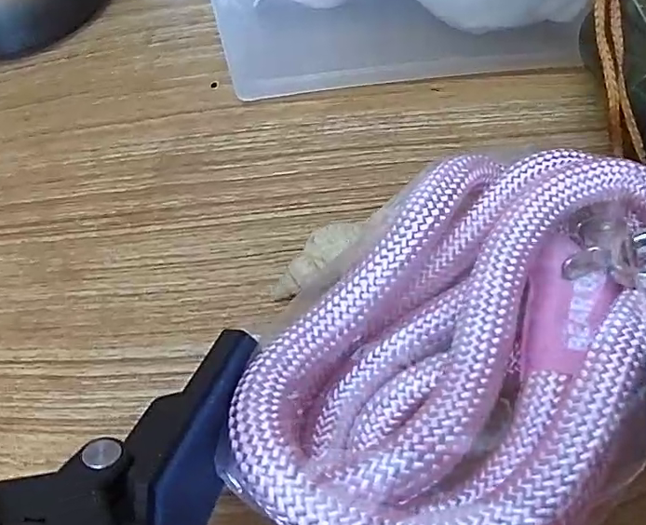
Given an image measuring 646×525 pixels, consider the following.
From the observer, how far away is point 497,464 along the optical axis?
8.8 centimetres

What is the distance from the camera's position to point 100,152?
0.632 feet

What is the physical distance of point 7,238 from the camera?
172 mm

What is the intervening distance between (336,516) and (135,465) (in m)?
0.031

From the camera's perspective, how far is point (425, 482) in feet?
0.290

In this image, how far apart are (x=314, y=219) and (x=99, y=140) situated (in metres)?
0.093

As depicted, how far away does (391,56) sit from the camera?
0.187 metres

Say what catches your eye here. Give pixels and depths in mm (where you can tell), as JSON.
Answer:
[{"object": "wooden worktop", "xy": [36, 237], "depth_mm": 171}, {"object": "clear plastic bin", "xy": [304, 48]}, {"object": "bagged pink rope", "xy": [453, 356]}]

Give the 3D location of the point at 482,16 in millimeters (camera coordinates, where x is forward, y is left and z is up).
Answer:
(175, -52, 83)

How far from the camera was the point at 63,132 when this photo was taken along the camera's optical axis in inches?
7.97

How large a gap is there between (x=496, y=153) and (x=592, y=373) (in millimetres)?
98

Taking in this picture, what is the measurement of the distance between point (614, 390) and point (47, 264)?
0.515 ft

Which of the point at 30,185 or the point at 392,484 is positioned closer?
the point at 392,484

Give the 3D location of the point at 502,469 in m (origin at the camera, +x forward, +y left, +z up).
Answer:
(0.087, -0.028, -0.035)

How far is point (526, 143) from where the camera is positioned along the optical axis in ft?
0.569

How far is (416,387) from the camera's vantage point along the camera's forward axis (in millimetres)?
101
